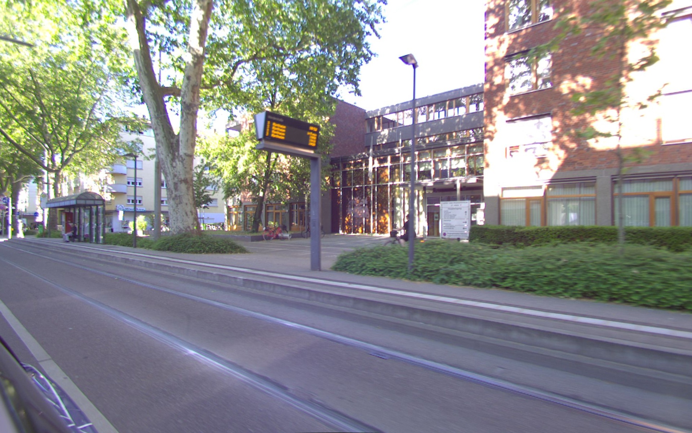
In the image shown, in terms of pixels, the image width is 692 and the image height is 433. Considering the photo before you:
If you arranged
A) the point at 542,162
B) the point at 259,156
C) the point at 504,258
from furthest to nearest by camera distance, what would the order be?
1. the point at 259,156
2. the point at 542,162
3. the point at 504,258

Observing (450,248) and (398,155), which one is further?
(398,155)

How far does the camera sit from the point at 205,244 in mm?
14850

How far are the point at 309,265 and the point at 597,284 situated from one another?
23.5 ft

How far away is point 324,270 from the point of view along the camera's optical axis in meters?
9.08

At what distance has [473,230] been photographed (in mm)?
16503

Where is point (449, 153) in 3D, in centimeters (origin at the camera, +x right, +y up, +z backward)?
(840, 460, -2764)

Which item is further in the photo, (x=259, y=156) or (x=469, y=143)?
(x=259, y=156)

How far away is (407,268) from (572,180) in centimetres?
1199

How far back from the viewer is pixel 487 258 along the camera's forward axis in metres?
7.53

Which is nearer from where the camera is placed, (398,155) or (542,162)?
(542,162)

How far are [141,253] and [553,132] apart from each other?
18.3 metres

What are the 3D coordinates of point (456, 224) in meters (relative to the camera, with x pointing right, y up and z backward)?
(5.80, -0.43, -18.07)

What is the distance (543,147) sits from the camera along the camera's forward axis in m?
16.9

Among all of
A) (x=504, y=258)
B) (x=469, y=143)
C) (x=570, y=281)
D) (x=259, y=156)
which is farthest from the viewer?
(x=259, y=156)

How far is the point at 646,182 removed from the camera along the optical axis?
1432cm

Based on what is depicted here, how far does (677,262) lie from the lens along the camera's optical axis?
5368mm

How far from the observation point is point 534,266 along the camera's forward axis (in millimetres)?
6382

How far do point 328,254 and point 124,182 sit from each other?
50.9m

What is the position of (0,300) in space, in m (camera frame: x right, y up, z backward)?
(-6.55, -1.59, -6.92)

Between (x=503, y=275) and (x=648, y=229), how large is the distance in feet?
32.0

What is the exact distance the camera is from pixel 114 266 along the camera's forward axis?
39.8 feet

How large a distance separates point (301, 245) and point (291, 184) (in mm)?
11368
